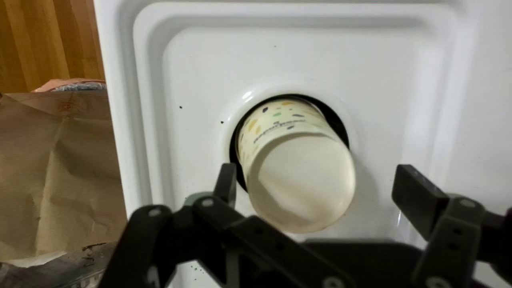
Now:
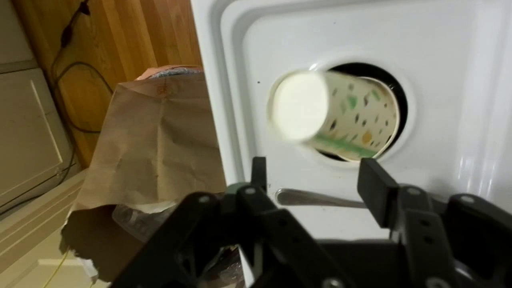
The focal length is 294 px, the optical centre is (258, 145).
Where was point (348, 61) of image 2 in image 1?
[286, 92]
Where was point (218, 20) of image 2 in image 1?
[130, 26]
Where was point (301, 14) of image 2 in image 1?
[235, 32]
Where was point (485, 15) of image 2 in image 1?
[426, 58]
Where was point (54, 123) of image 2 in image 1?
out of view
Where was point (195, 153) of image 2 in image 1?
[98, 187]
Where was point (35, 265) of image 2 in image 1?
out of view
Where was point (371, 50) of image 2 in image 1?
[312, 82]
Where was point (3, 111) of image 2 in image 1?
out of view
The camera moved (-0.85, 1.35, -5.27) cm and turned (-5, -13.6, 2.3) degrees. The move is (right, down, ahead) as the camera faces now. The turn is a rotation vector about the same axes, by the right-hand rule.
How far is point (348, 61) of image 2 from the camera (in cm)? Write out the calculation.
In image 1: (286, 92)
Lens distortion: small
Without the rotation = (286, 92) rotated by (5, 13.6, -2.3) degrees = (358, 59)
Shift in x = 358 - 348 = 10 px
Pixels from centre = 358 - 258 = 100 px
Depth = (focal length * move right - pixels from centre * move ahead) / shift = (294 * (-0.85) - 100 * (-5.27)) / 10 = (-249.9 - (-527)) / 10 = 277.1 / 10 = 27.7 cm
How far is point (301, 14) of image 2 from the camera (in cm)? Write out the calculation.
In image 1: (235, 32)
Lens distortion: small
Without the rotation = (235, 32) rotated by (5, 13.6, -2.3) degrees = (300, 0)
Shift in y = 0 - 14 = -14 px
Pixels from centre = 0 - 145 = -145 px
Depth = (focal length * move down - pixels from centre * move ahead) / shift = (294 * 1.35 - (-145) * (-5.27)) / (-14) = (396.9 - 764.15) / (-14) = -367.25 / (-14) = 26.2 cm
